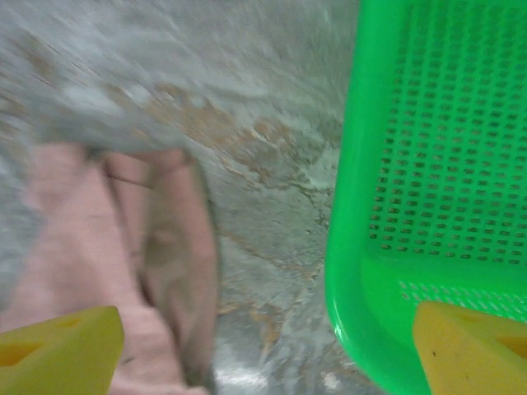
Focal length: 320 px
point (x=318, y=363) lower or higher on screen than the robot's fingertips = Lower.
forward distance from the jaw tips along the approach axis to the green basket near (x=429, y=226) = 12cm.
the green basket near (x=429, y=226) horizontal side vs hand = Right.
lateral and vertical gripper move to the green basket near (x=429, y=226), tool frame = 11cm to the right; 4cm down.
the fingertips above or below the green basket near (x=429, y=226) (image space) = Below.
